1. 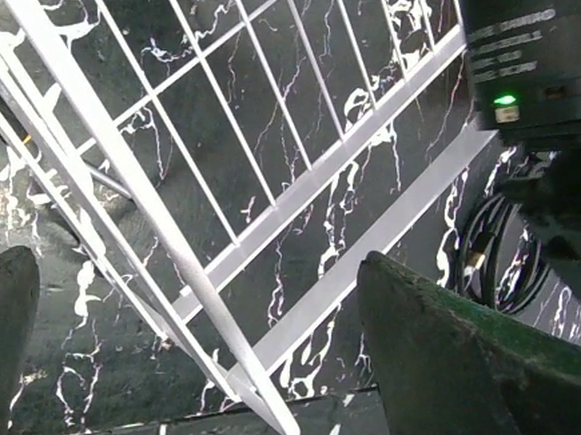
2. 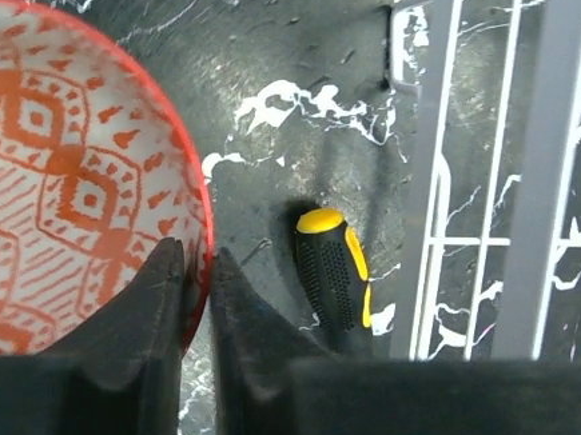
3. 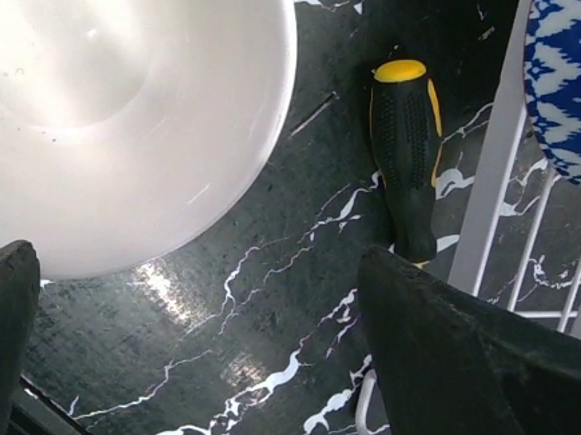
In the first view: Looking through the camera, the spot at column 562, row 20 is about 0.169 m away.
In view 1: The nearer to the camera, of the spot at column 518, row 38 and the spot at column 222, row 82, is the spot at column 518, row 38.
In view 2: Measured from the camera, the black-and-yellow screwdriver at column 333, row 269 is 0.222 m away.
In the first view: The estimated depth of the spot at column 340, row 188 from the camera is 0.379 m.
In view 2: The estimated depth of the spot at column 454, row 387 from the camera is 0.035 m.
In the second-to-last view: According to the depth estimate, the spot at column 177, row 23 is 0.210 m from the camera.
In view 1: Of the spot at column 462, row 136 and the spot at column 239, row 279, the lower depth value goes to the spot at column 462, row 136.
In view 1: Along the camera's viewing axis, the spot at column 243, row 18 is 0.291 m out.
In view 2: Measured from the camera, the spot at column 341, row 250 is 0.221 m away.
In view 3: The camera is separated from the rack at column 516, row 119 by 0.192 m.
